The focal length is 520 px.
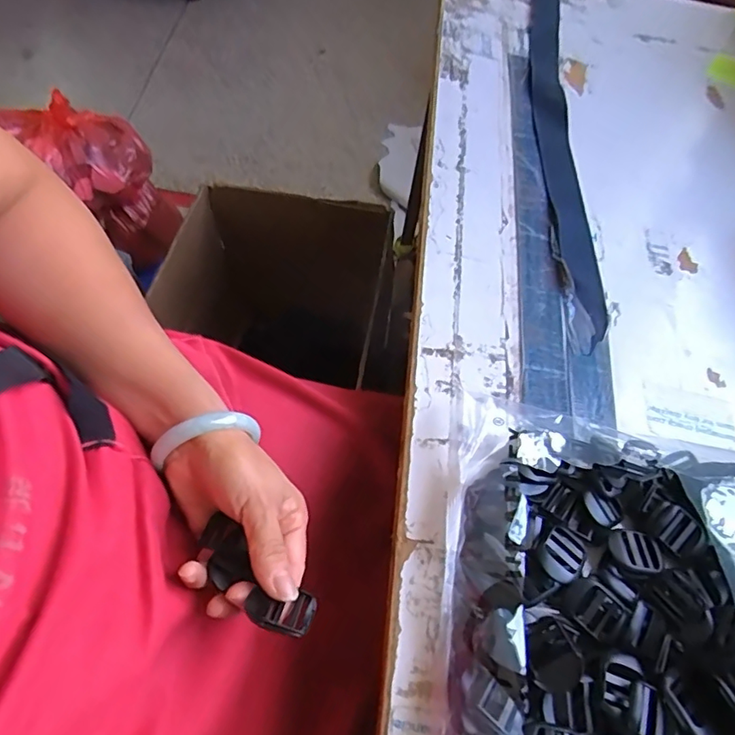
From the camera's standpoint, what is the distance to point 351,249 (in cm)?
99.4

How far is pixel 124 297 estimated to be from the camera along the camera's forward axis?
14.50 inches

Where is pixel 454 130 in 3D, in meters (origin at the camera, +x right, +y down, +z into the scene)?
(0.097, -0.262, 0.577)

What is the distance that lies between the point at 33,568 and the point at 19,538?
0.051 feet

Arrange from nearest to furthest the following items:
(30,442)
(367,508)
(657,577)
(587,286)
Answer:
(30,442) → (657,577) → (367,508) → (587,286)

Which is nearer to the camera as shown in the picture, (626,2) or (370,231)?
(626,2)

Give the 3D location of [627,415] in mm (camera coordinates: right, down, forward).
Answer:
(217, 40, 418)

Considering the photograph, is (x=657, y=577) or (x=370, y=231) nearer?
(x=657, y=577)

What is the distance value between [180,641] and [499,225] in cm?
42.7

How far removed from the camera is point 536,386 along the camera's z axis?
1.364 feet

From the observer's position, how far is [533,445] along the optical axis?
343mm

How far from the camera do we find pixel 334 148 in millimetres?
1610

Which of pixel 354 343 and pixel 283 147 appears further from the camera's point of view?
pixel 283 147

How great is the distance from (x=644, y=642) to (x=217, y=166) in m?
1.56

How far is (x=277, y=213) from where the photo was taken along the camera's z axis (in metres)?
0.99

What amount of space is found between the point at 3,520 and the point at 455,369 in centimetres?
30.0

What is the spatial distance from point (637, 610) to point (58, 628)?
31.7 cm

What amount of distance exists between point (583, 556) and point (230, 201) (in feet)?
2.83

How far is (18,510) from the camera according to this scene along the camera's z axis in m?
0.26

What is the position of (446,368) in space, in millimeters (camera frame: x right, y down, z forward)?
(64, 1, 417)

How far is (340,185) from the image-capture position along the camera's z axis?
5.033 ft

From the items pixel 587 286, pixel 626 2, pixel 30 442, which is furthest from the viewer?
pixel 626 2

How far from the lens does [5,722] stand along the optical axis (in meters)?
0.22
